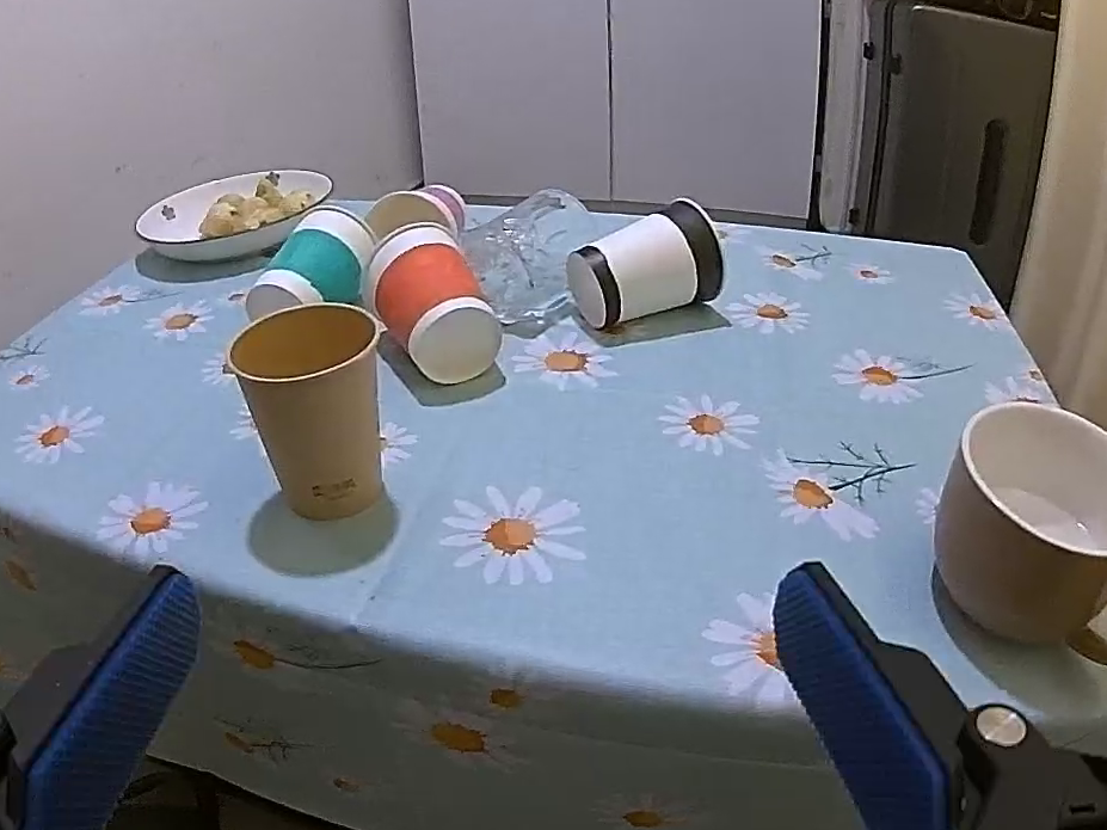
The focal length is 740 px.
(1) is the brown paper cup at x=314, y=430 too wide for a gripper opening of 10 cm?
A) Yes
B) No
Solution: B
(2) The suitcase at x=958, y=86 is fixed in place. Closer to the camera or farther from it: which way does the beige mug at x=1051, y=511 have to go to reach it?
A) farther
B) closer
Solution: A
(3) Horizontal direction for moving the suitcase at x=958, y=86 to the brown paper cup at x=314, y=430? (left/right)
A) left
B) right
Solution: A
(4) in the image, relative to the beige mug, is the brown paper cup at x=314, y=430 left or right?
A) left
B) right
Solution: A
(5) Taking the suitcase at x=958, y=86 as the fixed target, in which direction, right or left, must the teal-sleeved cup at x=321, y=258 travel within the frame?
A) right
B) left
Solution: A
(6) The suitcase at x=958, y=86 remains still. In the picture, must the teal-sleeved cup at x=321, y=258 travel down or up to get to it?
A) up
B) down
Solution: A
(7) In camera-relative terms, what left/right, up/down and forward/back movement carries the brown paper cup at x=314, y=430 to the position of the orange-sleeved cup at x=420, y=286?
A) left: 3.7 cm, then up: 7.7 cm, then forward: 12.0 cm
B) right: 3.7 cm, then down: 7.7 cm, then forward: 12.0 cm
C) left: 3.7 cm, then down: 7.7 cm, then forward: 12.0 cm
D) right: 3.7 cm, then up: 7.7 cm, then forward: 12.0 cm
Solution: D
